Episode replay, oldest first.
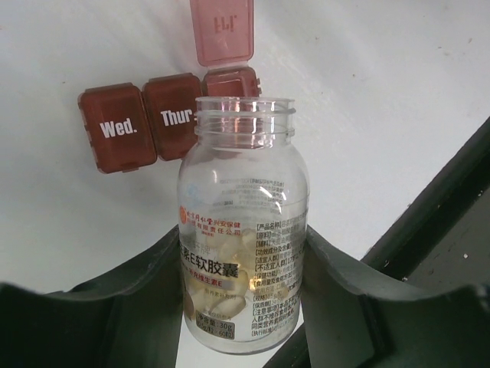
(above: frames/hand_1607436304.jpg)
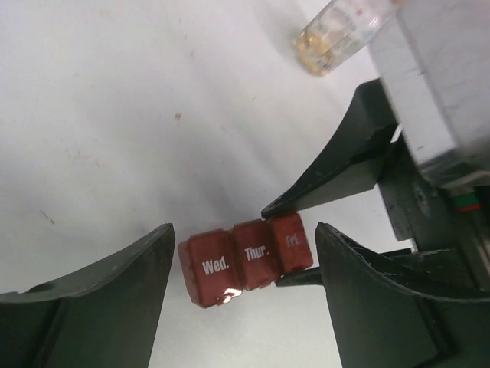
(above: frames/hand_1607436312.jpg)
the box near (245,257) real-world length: 4.1 cm
